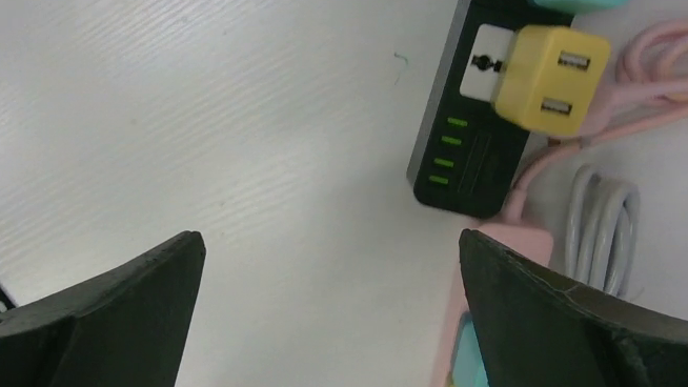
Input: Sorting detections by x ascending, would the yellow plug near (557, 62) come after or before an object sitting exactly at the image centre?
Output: after
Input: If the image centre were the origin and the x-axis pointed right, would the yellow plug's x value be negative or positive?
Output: positive
